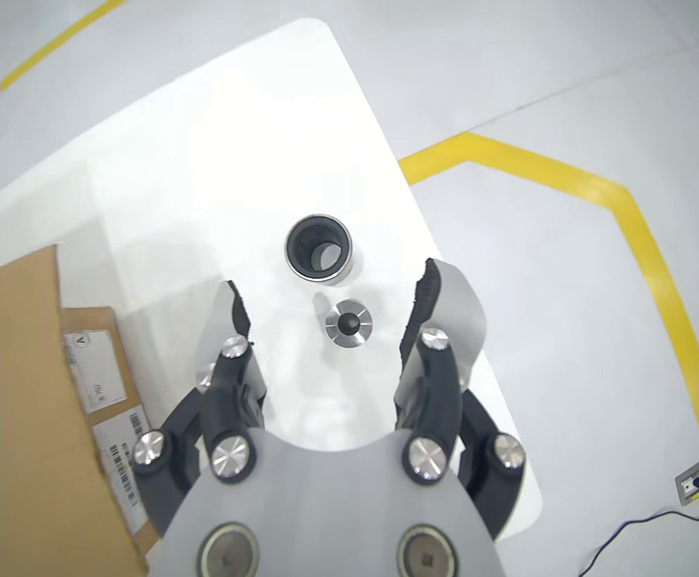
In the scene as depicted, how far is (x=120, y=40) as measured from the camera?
1110 mm

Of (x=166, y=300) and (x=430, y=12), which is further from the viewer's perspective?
(x=430, y=12)

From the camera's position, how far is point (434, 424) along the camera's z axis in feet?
0.204

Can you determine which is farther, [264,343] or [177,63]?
[177,63]

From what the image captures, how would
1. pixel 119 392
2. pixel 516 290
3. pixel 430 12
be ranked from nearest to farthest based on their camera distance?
pixel 119 392 → pixel 516 290 → pixel 430 12

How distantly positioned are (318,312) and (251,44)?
1.055 ft

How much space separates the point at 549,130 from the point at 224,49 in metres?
1.295

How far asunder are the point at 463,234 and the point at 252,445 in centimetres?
90.6

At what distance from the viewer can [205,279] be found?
10.87 inches

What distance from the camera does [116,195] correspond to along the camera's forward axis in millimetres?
293

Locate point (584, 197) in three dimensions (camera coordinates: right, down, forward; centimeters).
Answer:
(81.7, -27.3, 79.0)

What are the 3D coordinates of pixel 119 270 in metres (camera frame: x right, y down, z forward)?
(-0.247, -0.011, 0.287)

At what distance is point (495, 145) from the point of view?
2.767ft

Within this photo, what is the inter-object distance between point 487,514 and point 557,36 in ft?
4.897

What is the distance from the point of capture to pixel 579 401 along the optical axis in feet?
2.429

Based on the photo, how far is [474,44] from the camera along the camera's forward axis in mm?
888

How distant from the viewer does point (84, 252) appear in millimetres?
293
